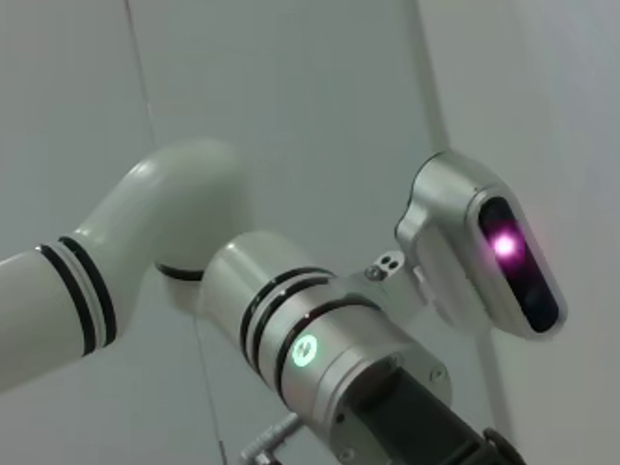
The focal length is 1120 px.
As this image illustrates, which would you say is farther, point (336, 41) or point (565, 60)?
point (336, 41)

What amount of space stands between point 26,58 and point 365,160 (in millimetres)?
453

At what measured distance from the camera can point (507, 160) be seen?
1.21m

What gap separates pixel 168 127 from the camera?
4.790ft

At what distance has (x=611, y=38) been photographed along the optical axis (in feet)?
3.04

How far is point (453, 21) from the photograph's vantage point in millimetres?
1296

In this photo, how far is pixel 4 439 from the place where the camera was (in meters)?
1.38

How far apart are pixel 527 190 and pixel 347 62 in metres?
0.40

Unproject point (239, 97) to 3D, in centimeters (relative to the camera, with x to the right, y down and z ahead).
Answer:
(-9.2, -17.5, 147.2)

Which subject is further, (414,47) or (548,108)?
(414,47)

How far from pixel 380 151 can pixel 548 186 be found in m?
0.39

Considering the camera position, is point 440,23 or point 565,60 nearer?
point 565,60

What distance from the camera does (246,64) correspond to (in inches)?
58.20

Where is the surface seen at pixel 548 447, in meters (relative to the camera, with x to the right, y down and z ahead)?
(0.271, 0.245, 1.275)

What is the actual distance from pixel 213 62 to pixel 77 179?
0.23m

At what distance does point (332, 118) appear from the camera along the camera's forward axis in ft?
4.84

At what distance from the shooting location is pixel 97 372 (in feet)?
4.62

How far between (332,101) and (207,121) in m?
0.17

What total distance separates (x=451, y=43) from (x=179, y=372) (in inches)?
20.69

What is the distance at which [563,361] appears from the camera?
117.3 cm

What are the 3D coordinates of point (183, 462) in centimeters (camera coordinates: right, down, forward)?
(-15.9, 29.0, 140.5)
